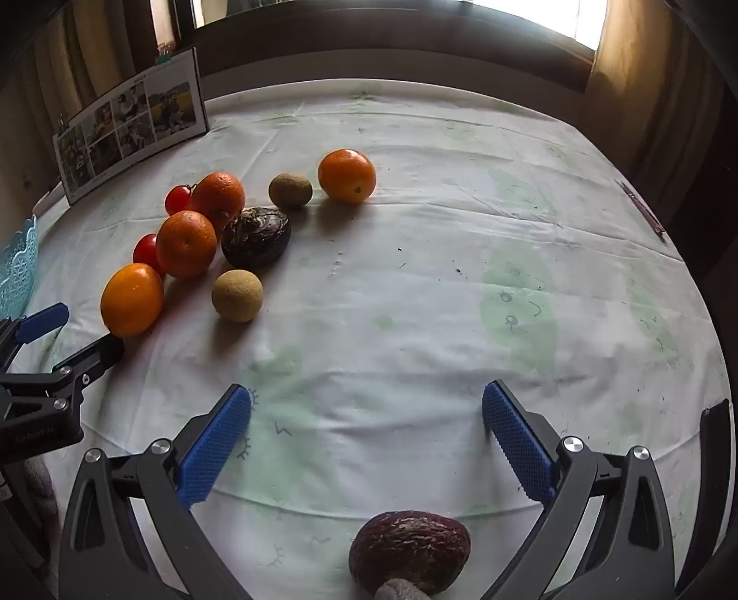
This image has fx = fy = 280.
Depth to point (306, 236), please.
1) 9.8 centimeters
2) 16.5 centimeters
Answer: 2
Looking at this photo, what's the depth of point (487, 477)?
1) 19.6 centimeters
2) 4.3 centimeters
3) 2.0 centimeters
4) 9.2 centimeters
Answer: 4
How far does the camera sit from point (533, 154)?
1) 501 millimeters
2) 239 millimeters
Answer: 2
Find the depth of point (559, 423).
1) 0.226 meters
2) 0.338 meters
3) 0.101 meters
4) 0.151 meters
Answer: 3
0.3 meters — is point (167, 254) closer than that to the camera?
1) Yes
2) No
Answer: 1
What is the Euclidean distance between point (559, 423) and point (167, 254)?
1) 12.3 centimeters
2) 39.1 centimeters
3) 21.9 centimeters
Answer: 3
